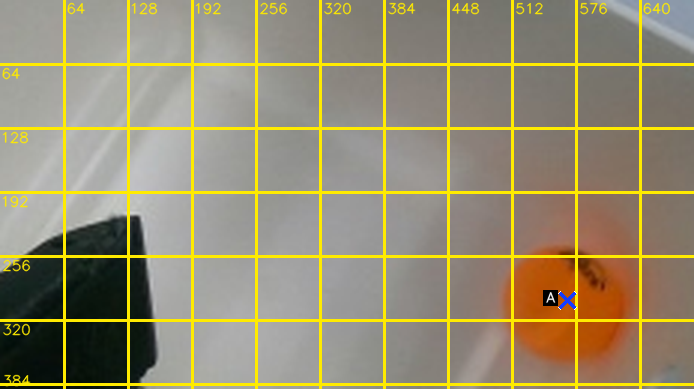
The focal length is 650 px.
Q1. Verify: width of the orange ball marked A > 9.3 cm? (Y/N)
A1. N

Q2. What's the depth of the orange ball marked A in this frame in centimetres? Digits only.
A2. 23.2

